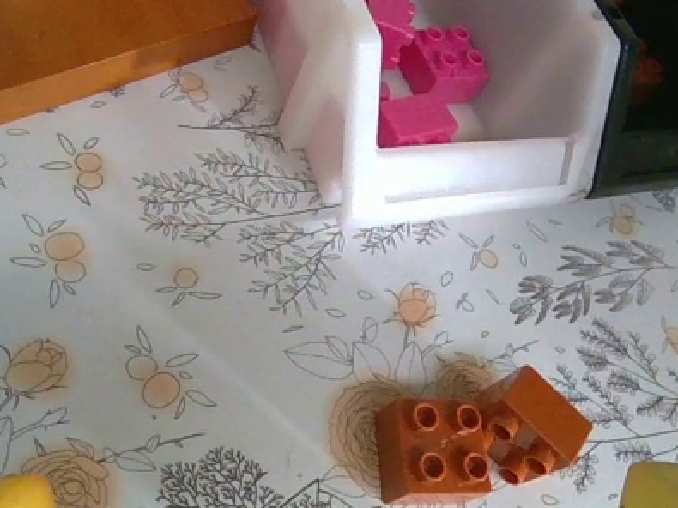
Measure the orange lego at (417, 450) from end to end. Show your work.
True span ≈ 3.6 cm
Edges: (378, 450), (486, 450)
Span in the image = 486 - 378 = 108 px
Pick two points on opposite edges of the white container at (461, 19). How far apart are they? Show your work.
True span ≈ 14.1 cm
Edges: (264, 42), (595, 4)
Span in the image = √((595 - 264)² + (42 - 4)²) = 333 px
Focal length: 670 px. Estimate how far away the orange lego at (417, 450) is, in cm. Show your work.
Distance = focal length × true span / span in the image = 670 × 3.6 / 108 = 22.3 cm
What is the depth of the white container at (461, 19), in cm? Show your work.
Distance = focal length × true span / span in the image = 670 × 14.1 / 333 = 28.4 cm
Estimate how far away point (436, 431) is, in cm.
22.2
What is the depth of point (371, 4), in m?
0.30
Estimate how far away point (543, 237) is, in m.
0.31
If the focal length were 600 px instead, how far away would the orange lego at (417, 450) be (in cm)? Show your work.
Distance = focal length × true span / span in the image = 600 × 3.6 / 108 = 20.0 cm
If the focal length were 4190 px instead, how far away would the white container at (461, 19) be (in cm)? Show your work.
Distance = focal length × true span / span in the image = 4190 × 14.1 / 333 = 177.4 cm
